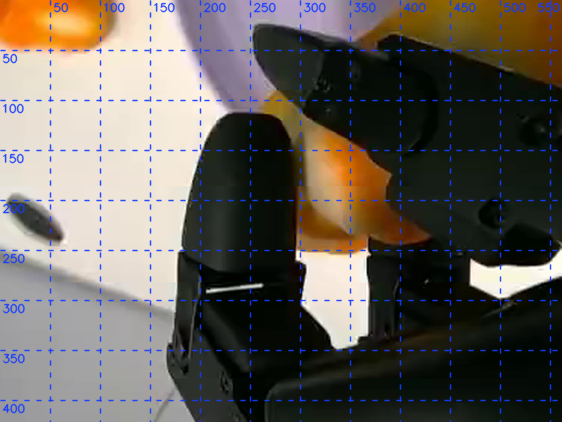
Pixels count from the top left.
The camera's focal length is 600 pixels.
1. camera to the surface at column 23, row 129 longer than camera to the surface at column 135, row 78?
Yes
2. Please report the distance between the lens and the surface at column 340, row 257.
33.7 centimeters
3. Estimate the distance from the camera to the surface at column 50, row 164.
37.2 centimeters
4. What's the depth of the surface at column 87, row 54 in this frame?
29.1 centimeters
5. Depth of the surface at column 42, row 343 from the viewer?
44.2 centimeters
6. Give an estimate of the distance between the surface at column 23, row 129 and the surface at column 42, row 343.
17.6 centimeters
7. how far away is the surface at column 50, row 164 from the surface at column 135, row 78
11.5 centimeters
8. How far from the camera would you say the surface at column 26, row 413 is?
40.4 centimeters
